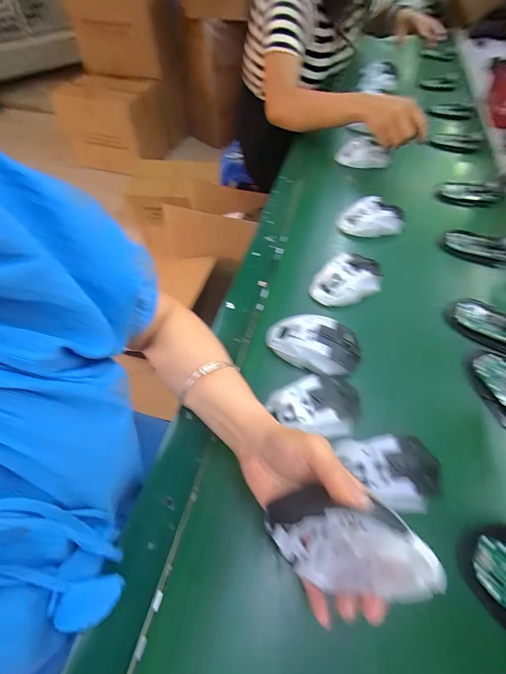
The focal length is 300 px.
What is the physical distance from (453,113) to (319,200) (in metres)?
0.391

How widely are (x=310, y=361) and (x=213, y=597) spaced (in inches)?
12.18

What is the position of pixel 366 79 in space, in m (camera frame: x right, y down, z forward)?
(0.328, -0.748, 0.867)

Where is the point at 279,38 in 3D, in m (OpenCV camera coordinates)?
(0.058, -0.653, 0.653)

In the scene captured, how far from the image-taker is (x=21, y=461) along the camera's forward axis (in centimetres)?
18.0

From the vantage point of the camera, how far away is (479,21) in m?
1.144

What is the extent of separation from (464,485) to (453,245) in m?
0.356

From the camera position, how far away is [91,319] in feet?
0.693

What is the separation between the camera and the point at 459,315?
411 mm

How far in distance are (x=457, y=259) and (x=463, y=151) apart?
0.368 m

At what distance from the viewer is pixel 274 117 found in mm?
928

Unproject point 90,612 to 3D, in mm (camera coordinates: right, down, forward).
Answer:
(-117, 199, 215)

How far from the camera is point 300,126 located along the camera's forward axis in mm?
838

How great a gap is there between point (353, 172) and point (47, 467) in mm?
699

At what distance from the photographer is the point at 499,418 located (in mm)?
342

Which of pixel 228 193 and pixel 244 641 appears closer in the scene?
pixel 244 641

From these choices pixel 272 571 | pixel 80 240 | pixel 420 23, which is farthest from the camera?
pixel 420 23

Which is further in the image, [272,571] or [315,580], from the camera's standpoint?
[272,571]

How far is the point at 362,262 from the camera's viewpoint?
43.1 centimetres

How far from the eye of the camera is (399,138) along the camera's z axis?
569 millimetres

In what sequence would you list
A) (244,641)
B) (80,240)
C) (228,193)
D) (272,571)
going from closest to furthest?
(80,240) < (244,641) < (272,571) < (228,193)

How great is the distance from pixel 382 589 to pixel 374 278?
1.148 feet

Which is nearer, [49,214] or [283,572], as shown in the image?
[49,214]
